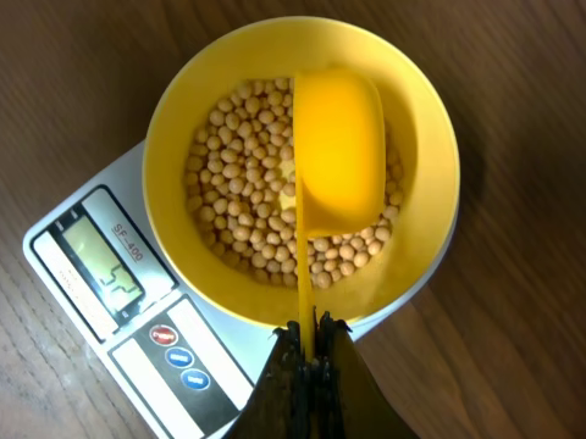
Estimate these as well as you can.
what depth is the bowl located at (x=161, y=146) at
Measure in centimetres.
15.6cm.
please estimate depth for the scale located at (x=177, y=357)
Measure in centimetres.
21.0cm.
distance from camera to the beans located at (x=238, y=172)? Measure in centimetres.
17.7cm.
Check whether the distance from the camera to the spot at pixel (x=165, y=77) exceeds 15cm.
Yes.
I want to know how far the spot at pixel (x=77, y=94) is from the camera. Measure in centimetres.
23.2cm.
